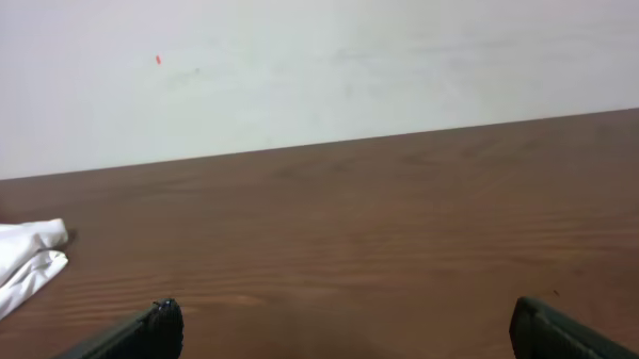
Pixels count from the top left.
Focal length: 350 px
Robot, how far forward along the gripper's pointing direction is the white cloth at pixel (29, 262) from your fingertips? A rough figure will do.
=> 0.21 m in the pointing direction.
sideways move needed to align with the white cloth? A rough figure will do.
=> I'd say 0.32 m left.
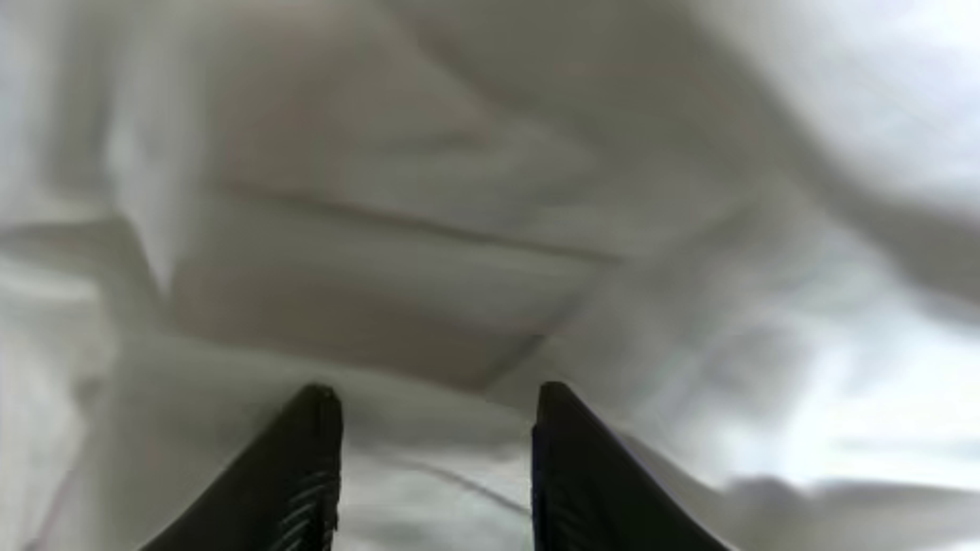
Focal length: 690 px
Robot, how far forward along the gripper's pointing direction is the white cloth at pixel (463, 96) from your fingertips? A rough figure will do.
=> 0.04 m in the pointing direction.
